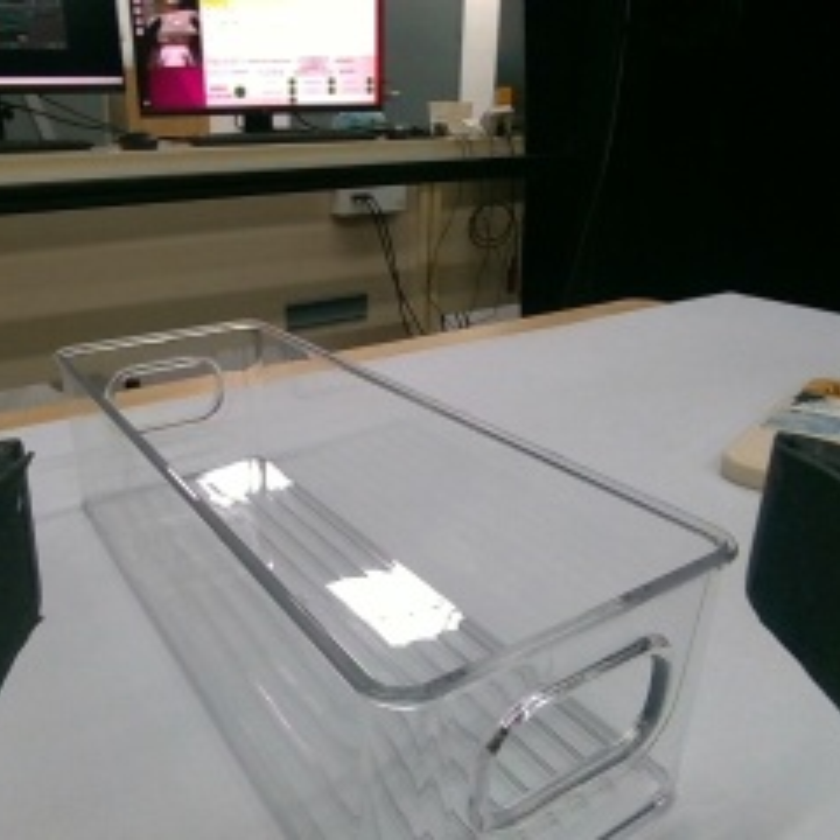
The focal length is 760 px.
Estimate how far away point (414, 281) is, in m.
1.846
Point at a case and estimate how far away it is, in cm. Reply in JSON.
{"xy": [421, 596], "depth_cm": 27.7}
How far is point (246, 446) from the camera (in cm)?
37.5
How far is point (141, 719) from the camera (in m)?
0.233
